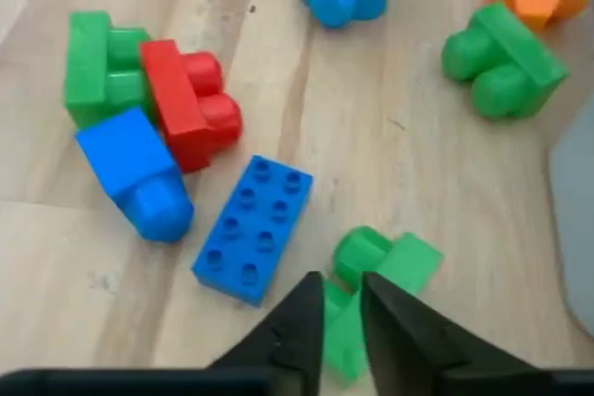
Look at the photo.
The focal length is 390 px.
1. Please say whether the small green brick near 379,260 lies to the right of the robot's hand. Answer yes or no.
yes
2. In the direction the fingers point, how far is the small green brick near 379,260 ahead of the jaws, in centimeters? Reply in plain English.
The forward distance from the fingertips along the gripper's pointing direction to the small green brick near 379,260 is 4.6 centimeters.
